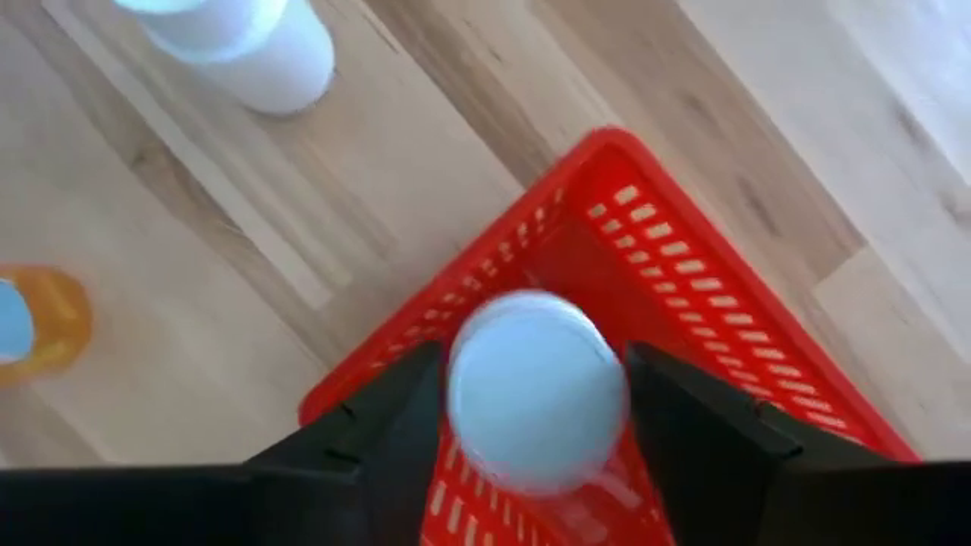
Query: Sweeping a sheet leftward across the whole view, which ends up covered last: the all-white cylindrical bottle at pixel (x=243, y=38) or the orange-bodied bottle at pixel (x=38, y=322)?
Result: the orange-bodied bottle
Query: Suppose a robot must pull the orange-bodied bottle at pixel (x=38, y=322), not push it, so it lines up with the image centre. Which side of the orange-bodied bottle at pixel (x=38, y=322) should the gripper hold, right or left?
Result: right
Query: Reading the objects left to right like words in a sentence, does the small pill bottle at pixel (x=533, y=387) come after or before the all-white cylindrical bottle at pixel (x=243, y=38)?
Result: after
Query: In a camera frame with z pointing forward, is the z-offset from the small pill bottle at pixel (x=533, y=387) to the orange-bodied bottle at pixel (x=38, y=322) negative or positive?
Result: positive
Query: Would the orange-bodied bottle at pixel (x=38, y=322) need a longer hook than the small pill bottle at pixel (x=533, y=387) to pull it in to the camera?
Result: yes
